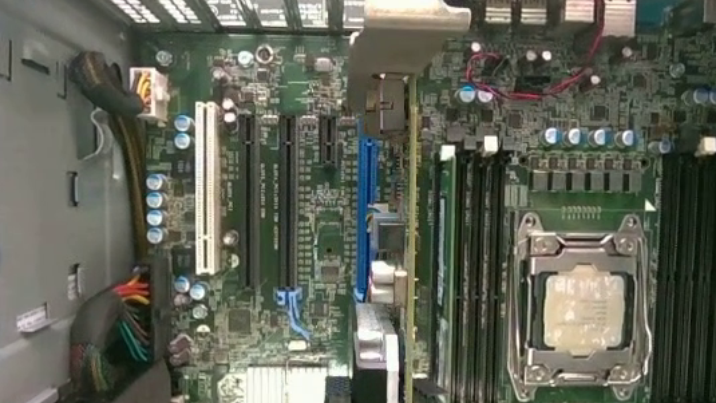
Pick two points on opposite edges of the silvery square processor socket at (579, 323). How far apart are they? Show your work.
Real span ≈ 8.3 cm
Endpoints: (579, 233), (579, 386)
Span in the image = 386 − 233 = 153 px
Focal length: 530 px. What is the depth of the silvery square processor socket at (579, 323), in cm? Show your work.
Distance from the camera = focal length × real span ÷ span in the image = 530 × 8.3 ÷ 153 = 28.8 cm
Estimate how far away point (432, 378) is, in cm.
28.2
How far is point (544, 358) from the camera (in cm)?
28.1
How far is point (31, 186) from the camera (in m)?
0.187
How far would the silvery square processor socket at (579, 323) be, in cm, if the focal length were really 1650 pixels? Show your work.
Distance from the camera = focal length × real span ÷ span in the image = 1650 × 8.3 ÷ 153 = 89.5 cm
